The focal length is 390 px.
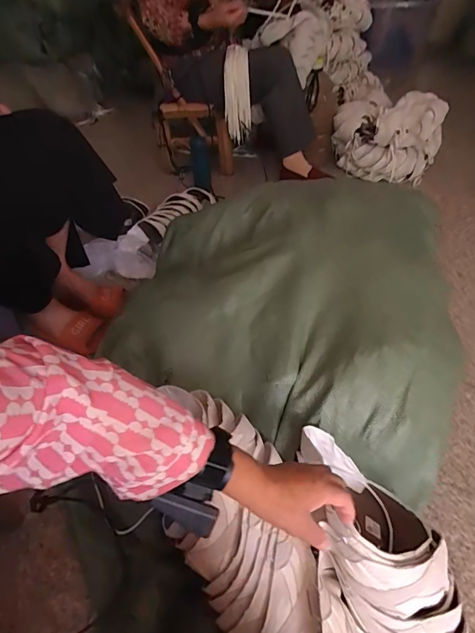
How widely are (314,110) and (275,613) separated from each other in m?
1.506

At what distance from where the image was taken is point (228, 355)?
0.700 meters

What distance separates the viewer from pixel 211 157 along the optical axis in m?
1.500

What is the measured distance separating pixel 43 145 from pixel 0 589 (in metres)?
0.796

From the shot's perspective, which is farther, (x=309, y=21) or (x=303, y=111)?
(x=303, y=111)

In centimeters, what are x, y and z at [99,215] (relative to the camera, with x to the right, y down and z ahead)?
(-31.8, -23.1, 90.4)

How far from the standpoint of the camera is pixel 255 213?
87.6cm

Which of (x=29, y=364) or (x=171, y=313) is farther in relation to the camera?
(x=171, y=313)

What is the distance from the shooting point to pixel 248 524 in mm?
542

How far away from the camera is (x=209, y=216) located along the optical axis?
3.081 ft

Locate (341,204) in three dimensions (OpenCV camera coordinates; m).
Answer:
(0.215, -0.231, 0.810)

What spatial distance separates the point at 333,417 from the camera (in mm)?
611

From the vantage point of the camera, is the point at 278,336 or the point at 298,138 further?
the point at 298,138

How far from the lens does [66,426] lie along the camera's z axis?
11.94 inches

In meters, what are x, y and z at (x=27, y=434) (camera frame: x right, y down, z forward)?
(-0.140, 0.078, 0.261)

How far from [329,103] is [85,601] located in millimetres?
1610

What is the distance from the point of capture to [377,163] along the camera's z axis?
4.889 ft

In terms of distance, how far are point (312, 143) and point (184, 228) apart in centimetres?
84.6

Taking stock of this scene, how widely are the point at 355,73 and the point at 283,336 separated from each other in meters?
1.619

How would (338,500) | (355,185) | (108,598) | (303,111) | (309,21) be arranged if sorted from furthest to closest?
(303,111)
(309,21)
(355,185)
(108,598)
(338,500)

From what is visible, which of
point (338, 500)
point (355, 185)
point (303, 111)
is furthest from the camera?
point (303, 111)

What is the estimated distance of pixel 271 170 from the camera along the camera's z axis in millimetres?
1681

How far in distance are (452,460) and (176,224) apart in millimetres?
806
